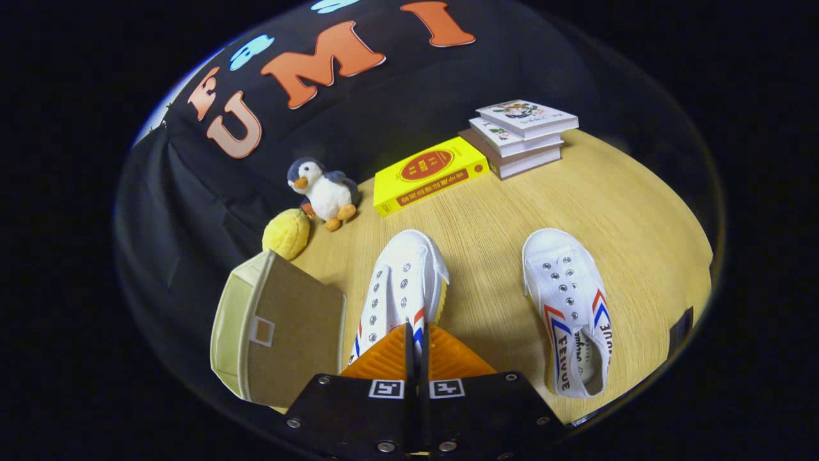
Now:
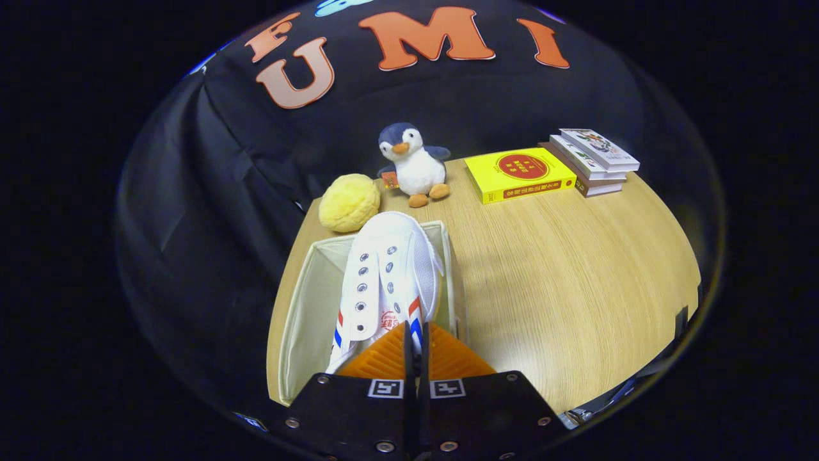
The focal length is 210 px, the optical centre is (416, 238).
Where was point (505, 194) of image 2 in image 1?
[400, 202]
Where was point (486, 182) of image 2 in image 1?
[382, 193]
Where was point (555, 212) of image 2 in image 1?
[454, 208]
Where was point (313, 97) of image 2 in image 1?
[253, 145]
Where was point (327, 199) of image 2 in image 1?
[264, 236]
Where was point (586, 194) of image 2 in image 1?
[502, 176]
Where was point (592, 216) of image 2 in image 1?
[506, 202]
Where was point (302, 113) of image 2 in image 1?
[251, 159]
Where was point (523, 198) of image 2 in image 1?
[423, 201]
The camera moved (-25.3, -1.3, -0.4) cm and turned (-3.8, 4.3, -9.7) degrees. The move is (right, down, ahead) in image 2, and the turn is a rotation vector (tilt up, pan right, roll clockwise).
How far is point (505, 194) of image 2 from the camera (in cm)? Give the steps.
Match in image 1: (400, 202)
Lens distortion: too large to triangulate
Depth ≈ 44.4 cm
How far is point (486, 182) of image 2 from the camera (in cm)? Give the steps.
Match in image 1: (382, 193)
Lens distortion: too large to triangulate
Depth ≈ 45.7 cm
